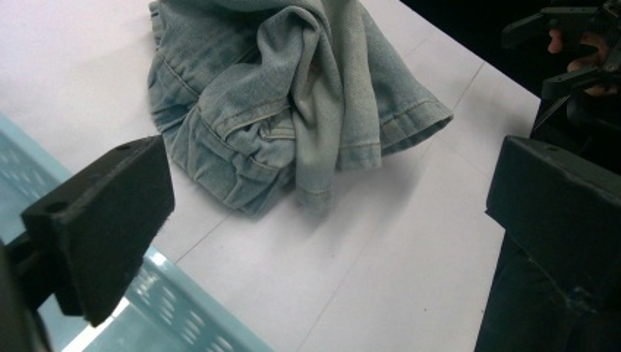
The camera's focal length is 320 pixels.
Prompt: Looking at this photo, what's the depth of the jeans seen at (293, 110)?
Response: About 9.0 inches.

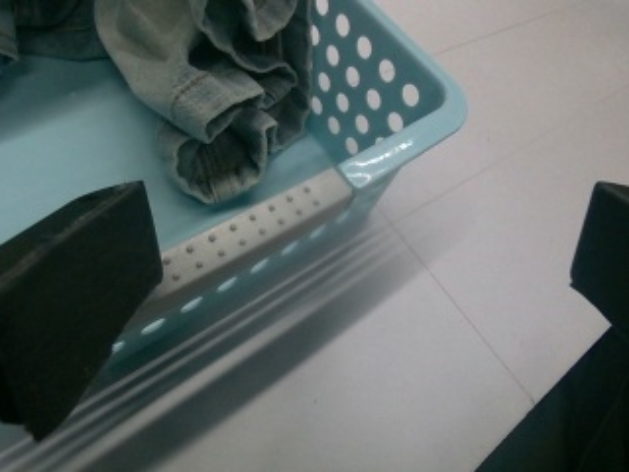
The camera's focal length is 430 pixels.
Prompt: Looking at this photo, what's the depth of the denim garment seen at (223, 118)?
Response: About 7.1 inches.

